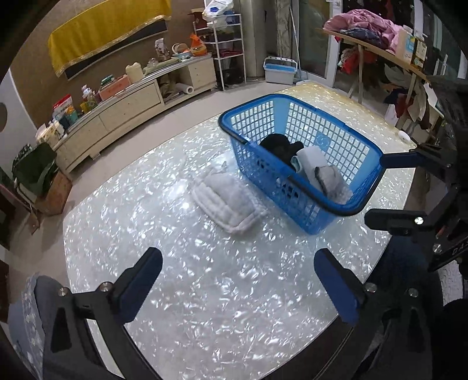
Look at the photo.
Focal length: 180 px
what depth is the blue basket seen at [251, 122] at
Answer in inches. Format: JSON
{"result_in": 13.2}

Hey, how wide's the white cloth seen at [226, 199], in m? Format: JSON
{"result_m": 0.092}

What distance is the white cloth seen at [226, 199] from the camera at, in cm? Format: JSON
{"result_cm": 32.7}

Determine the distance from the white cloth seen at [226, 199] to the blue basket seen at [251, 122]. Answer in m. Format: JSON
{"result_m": 0.161}

